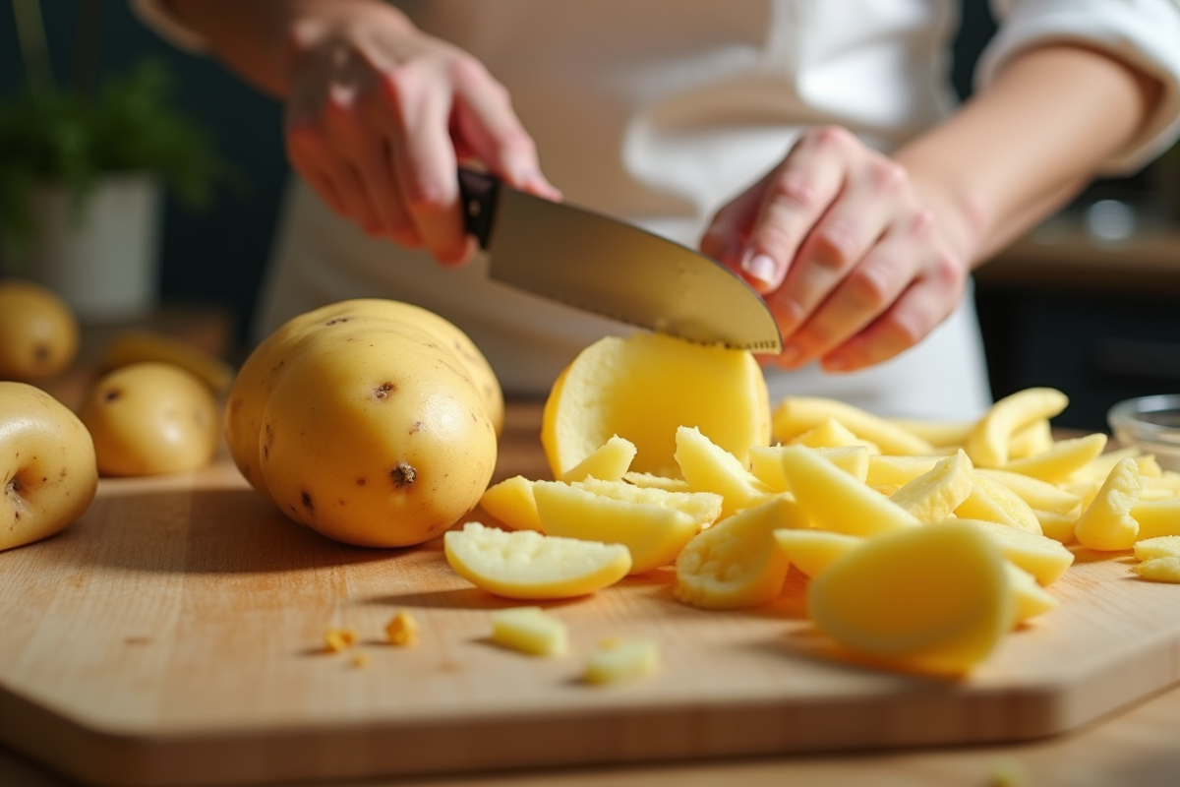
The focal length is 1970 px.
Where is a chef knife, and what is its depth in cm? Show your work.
Location: (613, 268)
Edges: (464, 209), (780, 336)
Span in the image = √((780 - 464)² + (336 - 209)²) = 341 px
Actual span ≈ 15.9 cm
Distance = focal length × actual span / span in the image = 1970 × 15.9 / 341 = 91.9 cm
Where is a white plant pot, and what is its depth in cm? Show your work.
Location: (100, 247)
Edges: (93, 323), (106, 176)
Span in the image = √((106 - 93)² + (323 - 176)²) = 148 px
Actual span ≈ 11.9 cm
Distance = focal length × actual span / span in the image = 1970 × 11.9 / 148 = 158.4 cm
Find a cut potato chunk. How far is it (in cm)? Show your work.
Location: (654, 401)
Edges: (545, 410), (765, 392)
Span in the image = √((765 - 545)² + (410 - 392)²) = 221 px
Actual span ≈ 10.0 cm
Distance = focal length × actual span / span in the image = 1970 × 10.0 / 221 = 89.1 cm
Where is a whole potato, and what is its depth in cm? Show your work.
Location: (367, 422)
Edges: (228, 403), (495, 439)
Span in the image = √((495 - 228)² + (439 - 403)²) = 269 px
Actual span ≈ 10.9 cm
Distance = focal length × actual span / span in the image = 1970 × 10.9 / 269 = 79.8 cm
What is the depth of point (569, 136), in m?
1.11
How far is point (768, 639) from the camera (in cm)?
71.6
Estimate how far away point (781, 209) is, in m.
0.89
